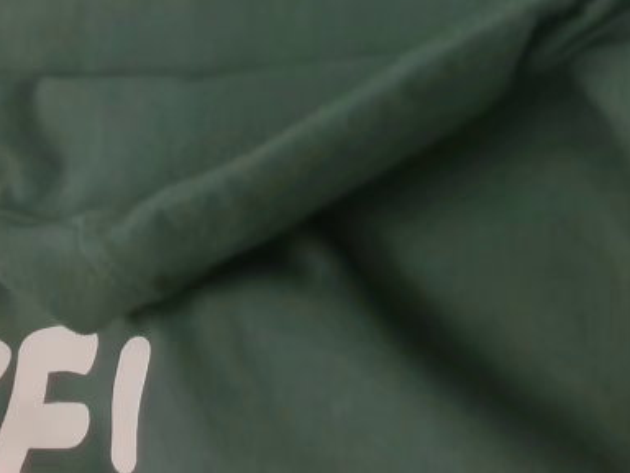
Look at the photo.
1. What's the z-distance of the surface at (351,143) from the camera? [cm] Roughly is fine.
about 23 cm
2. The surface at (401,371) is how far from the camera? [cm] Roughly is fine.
about 24 cm
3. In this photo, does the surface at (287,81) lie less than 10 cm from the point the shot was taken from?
no
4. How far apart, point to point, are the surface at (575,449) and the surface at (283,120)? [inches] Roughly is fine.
about 5 in
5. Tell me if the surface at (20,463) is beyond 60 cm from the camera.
no
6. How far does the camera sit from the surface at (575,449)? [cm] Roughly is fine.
about 22 cm
